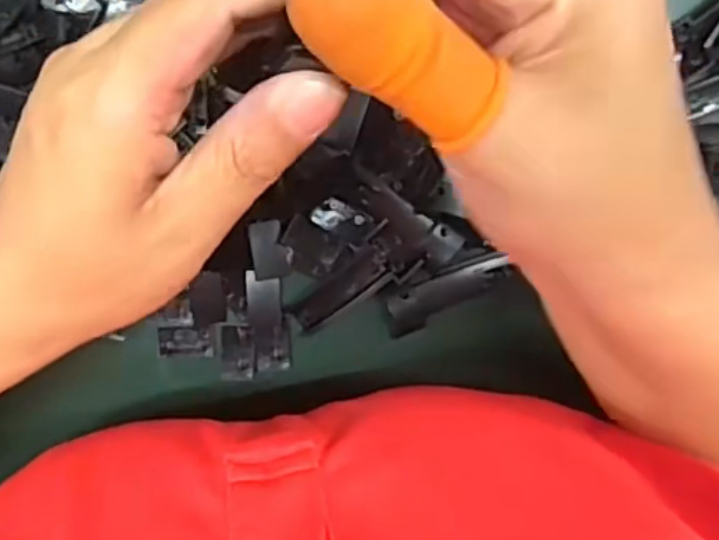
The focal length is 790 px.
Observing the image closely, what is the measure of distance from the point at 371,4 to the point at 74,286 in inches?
4.12

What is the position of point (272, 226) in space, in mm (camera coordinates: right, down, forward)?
(-41, -20, 346)

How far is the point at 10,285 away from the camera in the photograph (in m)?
0.199

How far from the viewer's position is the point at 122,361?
347 mm

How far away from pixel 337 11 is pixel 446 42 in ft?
0.081

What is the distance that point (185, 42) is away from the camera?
165 mm

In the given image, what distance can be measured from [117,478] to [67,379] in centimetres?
10.5

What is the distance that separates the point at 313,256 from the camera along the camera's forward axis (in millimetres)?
351

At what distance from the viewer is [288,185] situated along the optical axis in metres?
0.339

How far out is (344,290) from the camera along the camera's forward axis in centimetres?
35.6

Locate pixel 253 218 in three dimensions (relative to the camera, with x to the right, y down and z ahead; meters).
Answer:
(-0.049, -0.024, 0.345)

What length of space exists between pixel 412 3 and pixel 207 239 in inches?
3.03

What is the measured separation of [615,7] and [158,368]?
0.833 feet

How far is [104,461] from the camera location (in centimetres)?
25.9

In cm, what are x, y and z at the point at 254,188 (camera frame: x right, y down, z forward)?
(-2.7, -2.1, 19.3)

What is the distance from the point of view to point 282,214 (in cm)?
34.4

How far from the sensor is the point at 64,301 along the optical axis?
0.202m
